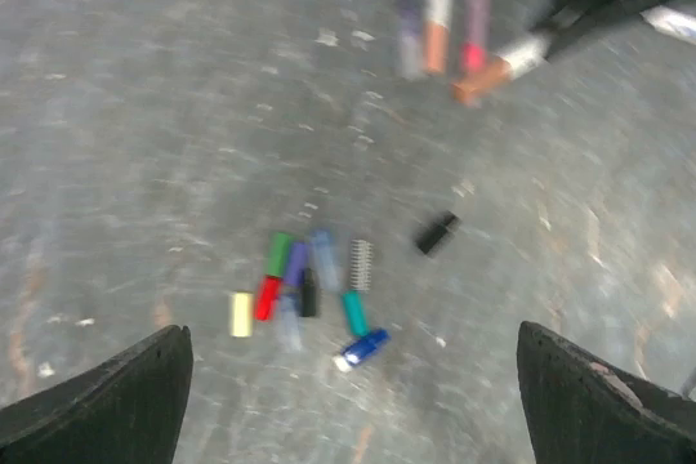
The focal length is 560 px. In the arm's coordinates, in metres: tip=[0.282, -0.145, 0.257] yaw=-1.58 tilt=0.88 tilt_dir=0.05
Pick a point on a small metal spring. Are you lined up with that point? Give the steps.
Small metal spring: at (360, 279)
Spot straight below the gripper: (379, 287)
Offset right in the picture ~ -0.013 m
Offset up in the picture ~ 0.007 m
Picture right, in the arm's axes = (cos(yaw), sin(yaw)) = (cos(-1.58), sin(-1.58)) = (-0.009, -1.000)
Picture up, in the arm's axes = (-sin(yaw), cos(yaw)) = (1.000, -0.009)
Move = offset right * picture right + offset up * picture up = -0.013 * (-0.009, -1.000) + 0.007 * (1.000, -0.009) = (0.007, 0.013) m
Target = tip + move = (0.282, -0.145) + (0.007, 0.013) = (0.289, -0.132) m
Distance to move = sqrt(0.007**2 + 0.013**2) = 0.015 m
Lined up (within 0.02 m)? 0.015 < 0.02, so yes
